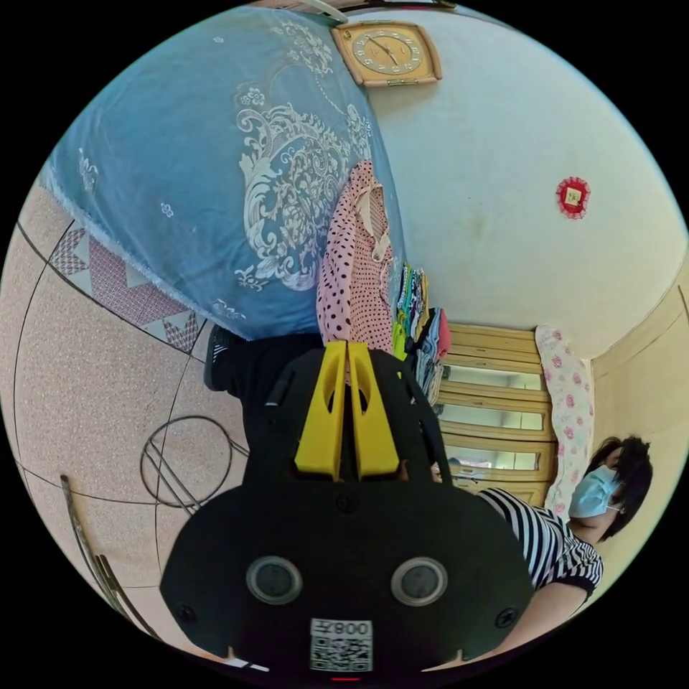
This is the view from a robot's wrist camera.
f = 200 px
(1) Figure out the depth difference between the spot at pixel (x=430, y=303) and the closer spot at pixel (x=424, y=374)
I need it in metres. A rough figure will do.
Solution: The spot at pixel (x=430, y=303) sits 0.4 m further back.
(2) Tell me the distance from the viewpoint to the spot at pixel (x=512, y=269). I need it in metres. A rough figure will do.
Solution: It's roughly 1.1 m from the lens.
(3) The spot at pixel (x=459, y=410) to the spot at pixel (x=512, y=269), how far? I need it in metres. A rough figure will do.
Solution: 1.3 m or so.
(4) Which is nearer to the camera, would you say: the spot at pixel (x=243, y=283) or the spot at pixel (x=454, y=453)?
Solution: The spot at pixel (x=243, y=283) sits closer.
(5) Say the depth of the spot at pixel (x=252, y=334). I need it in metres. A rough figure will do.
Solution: It's 0.5 m away.
